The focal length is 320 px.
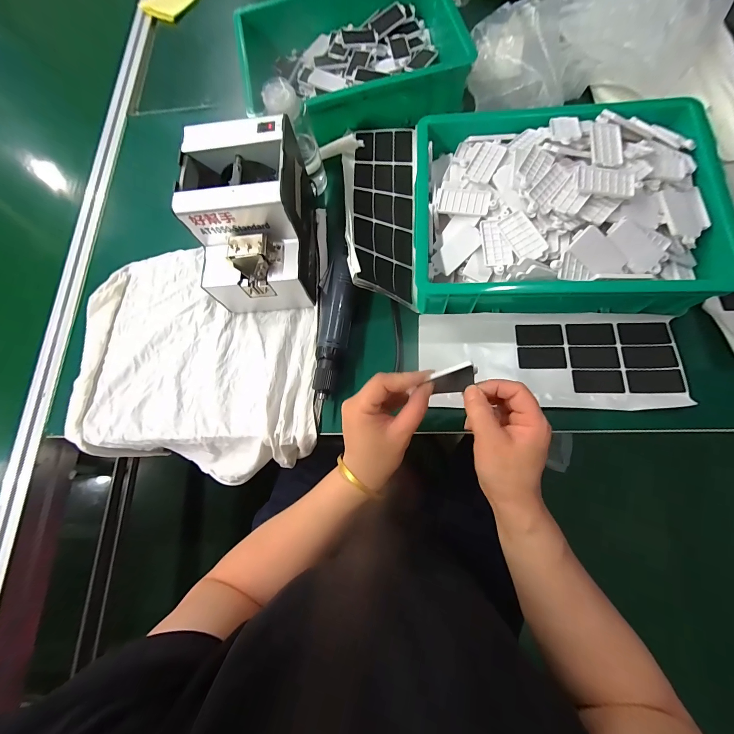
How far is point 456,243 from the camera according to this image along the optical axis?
392 mm

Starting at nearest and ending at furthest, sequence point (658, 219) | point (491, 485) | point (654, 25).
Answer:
point (491, 485)
point (658, 219)
point (654, 25)

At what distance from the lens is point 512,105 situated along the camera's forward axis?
48.8 centimetres

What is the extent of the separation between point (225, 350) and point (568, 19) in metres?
0.69

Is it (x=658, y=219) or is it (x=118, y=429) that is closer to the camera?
(x=658, y=219)

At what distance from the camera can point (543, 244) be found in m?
0.35

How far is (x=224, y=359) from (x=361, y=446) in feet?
0.84

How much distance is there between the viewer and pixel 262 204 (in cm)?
34.6

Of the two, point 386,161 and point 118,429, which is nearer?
point 118,429

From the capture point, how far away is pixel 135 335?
1.512 ft

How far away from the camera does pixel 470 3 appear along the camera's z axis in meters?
0.55

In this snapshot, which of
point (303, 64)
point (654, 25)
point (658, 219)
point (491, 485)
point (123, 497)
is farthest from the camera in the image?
point (123, 497)

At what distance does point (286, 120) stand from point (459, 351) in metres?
0.35

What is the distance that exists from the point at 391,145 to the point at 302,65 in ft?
0.72

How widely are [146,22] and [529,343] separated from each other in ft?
3.26

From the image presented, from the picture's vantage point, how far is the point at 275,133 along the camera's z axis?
1.188ft

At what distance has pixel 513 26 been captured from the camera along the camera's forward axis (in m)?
0.46

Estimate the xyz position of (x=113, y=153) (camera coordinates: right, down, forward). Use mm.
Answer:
(-465, -392, 583)

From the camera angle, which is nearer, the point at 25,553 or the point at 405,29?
the point at 25,553

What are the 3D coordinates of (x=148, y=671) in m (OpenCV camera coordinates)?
(-0.135, 0.188, 0.196)

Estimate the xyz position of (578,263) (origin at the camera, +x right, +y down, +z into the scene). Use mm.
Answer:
(237, -116, 355)

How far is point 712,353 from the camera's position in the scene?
1.212 feet

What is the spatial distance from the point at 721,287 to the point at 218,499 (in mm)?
1227
